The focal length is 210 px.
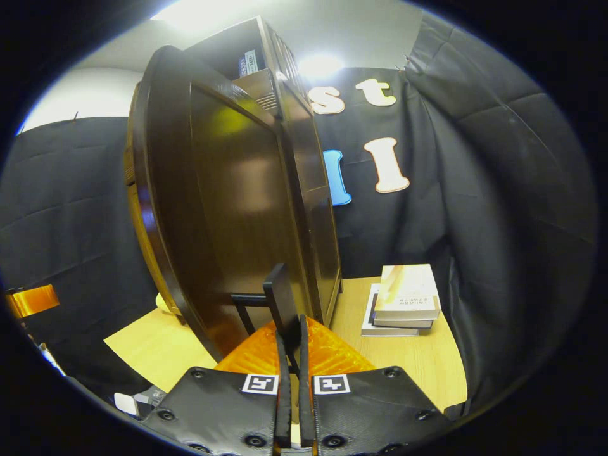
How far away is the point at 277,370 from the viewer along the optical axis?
0.07 m

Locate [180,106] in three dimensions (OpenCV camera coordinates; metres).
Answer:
(-0.067, -0.077, 0.077)

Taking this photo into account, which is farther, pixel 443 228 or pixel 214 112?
pixel 443 228

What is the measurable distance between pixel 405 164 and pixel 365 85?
52.8 centimetres

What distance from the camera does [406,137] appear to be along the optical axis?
0.68 m

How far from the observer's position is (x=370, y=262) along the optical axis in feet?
2.51

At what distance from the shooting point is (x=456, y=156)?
58.9 cm

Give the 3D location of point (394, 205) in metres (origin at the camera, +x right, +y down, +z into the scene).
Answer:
(0.345, -0.098, 0.718)

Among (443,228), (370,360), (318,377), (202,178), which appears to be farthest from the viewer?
(443,228)

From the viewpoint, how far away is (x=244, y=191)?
143mm

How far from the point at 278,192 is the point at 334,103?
2.911 ft

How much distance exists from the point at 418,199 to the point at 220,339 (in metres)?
0.81

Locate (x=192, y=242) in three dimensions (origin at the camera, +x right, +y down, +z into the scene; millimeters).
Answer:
(-57, 8, 93)

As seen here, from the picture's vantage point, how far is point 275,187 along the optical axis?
193mm

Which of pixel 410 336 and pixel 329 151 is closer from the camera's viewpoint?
pixel 410 336

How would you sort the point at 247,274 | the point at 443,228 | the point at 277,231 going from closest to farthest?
the point at 247,274 < the point at 277,231 < the point at 443,228

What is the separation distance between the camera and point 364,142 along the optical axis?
2.460 ft

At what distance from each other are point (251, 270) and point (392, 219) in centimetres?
69.8

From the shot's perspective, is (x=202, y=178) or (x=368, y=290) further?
(x=368, y=290)

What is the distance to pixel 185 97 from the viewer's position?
0.256ft

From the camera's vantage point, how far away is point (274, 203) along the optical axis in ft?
0.62

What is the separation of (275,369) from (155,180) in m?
0.11

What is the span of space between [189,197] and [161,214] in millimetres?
21
